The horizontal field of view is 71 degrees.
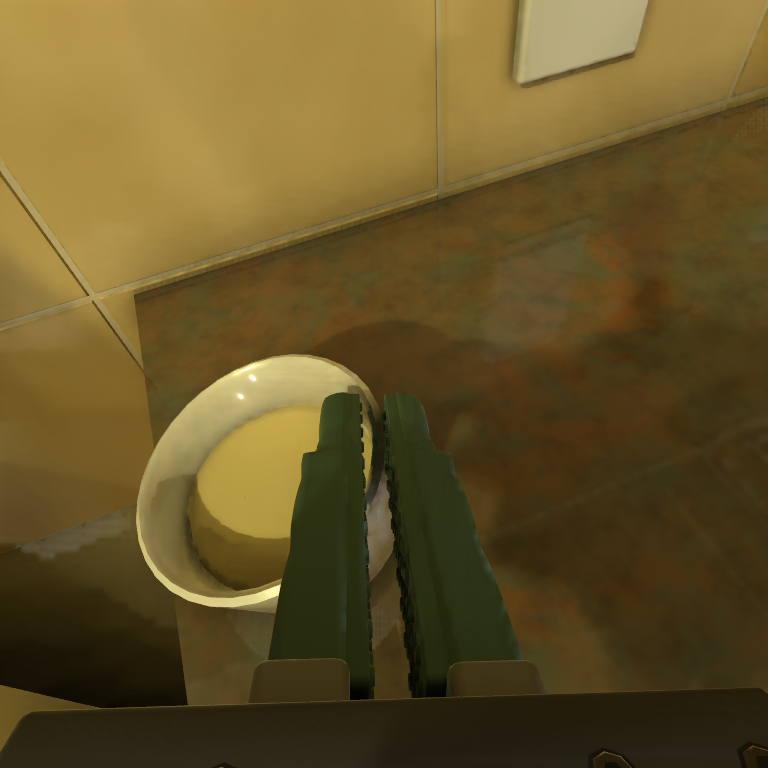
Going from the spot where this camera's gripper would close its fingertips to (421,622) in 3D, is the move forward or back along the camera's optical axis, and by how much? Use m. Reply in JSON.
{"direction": "back", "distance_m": 0.086}

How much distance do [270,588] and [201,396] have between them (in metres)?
0.08

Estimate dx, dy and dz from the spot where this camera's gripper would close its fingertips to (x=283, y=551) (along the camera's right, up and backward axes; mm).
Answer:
(-28, -43, -4)

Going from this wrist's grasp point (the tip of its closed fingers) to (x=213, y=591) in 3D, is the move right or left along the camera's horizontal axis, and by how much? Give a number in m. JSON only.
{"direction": "left", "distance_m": 0.043}

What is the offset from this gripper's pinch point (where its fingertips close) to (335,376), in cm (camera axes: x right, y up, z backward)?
(-1.2, 1.3, -1.1)

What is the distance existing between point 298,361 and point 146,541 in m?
0.07

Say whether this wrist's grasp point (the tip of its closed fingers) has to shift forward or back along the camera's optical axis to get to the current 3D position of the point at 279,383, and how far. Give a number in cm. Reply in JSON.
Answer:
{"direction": "forward", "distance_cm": 2.7}

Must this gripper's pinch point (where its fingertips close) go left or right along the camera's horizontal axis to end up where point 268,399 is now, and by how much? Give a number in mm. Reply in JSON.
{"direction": "left", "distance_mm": 39}

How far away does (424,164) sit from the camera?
0.998ft

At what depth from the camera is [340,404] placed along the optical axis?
154 mm

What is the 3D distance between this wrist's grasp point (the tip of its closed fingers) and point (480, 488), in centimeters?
6.7

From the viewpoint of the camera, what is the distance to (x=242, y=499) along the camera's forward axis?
7.25 inches

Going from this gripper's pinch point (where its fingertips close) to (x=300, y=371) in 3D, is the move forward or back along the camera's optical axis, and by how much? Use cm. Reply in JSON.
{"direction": "forward", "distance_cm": 2.0}

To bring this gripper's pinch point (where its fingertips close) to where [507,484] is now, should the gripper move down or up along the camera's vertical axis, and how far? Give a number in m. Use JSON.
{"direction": "down", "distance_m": 0.029}

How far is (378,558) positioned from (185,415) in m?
0.08

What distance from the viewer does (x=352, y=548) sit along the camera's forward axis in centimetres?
9.7

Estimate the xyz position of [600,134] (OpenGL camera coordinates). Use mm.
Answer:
(134, 155, -334)

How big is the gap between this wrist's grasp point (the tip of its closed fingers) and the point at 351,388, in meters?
0.01

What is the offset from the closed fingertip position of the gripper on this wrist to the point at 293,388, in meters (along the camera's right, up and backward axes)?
(-0.029, 0.009, -0.028)

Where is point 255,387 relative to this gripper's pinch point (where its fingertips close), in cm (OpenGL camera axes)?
(-4.3, 0.9, -2.7)
